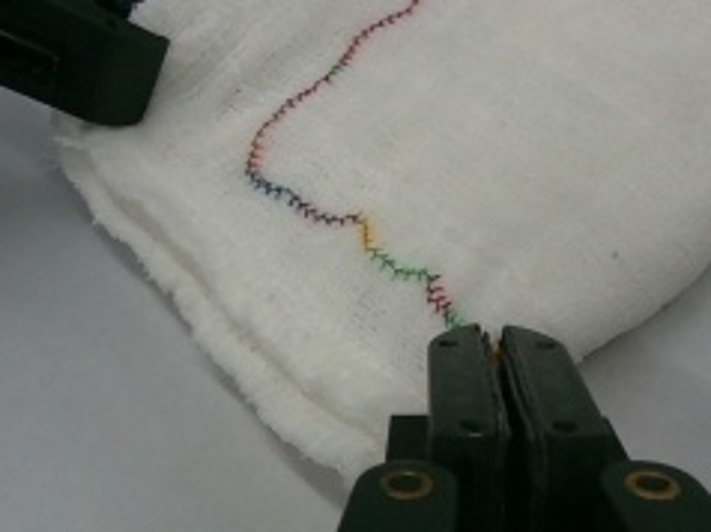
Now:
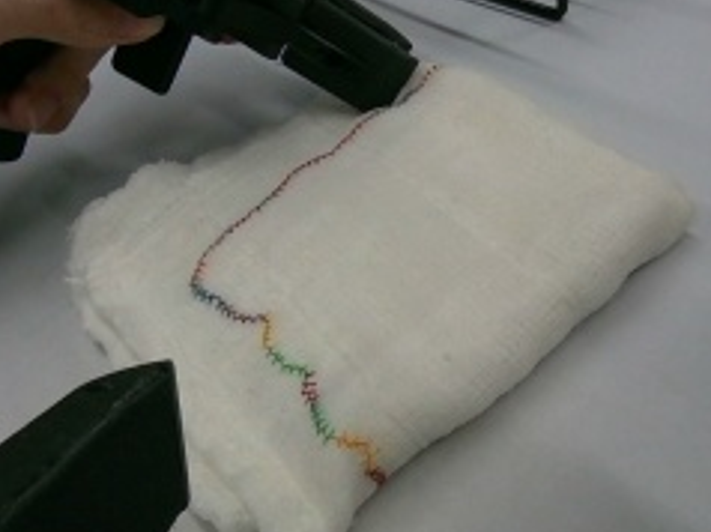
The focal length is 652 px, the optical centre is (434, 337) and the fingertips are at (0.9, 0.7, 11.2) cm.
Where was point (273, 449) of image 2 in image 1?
[404, 374]
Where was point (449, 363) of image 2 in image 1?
[617, 260]
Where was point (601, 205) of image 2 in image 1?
out of view
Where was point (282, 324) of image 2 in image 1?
[384, 223]
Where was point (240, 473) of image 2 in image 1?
[365, 405]
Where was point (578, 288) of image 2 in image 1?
out of view
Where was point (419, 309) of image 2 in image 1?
[567, 201]
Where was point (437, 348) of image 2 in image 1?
[599, 243]
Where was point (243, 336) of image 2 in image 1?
[334, 238]
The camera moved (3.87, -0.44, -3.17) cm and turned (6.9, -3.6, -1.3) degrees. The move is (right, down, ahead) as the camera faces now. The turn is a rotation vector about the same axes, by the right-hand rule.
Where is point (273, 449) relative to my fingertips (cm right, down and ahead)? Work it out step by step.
Match in image 1: (404, 374)
Lens distortion: small
Corrected for the turn = (404, 374) rotated by (-6.9, 3.6, 1.3) degrees = (443, 453)
Shift in x = 443 − 273 = 170 px
Pixels from centre = 443 − 434 = 9 px
Depth = (focal length × move right − pixels from centre × move ahead) / shift = (652 × 3.87 − 9 × (-3.17)) / 170 = (2523.24 − (-28.53)) / 170 = 2551.77 / 170 = 15.0 cm
Right of the camera = (x − centre x) × depth / focal length = (273 − 434) × 15.0 / 652 = -3.7 cm
Down from the camera = (y − centre y) × depth / focal length = (449 − 337) × 15.0 / 652 = 2.6 cm
From the fingertips = (right, down, depth) − fingertips = (-3.7, 2.6, 15.0) − (0.9, 0.7, 11.2) = (-4.6, 1.9, 3.8) cm
If I closed now, would that point be between the fingertips? no
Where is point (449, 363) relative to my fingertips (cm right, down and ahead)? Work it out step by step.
Match in image 1: (617, 260)
Lens distortion: small
Corrected for the turn = (617, 260) rotated by (-6.9, 3.6, 1.3) degrees = (662, 343)
Shift in x = 662 − 449 = 213 px
Pixels from centre = 662 − 434 = 228 px
Depth = (focal length × move right − pixels from centre × move ahead) / shift = (652 × 3.87 − 228 × (-3.17)) / 213 = (2523.24 − (-722.76)) / 213 = 3246 / 213 = 15.2 cm
Right of the camera = (x − centre x) × depth / focal length = (449 − 434) × 15.2 / 652 = 0.3 cm
Down from the camera = (y − centre y) × depth / focal length = (363 − 337) × 15.2 / 652 = 0.6 cm
From the fingertips = (right, down, depth) − fingertips = (0.3, 0.6, 15.2) − (0.9, 0.7, 11.2) = (-0.6, -0.1, 4.0) cm
If I closed now, would that point be between the fingertips? no
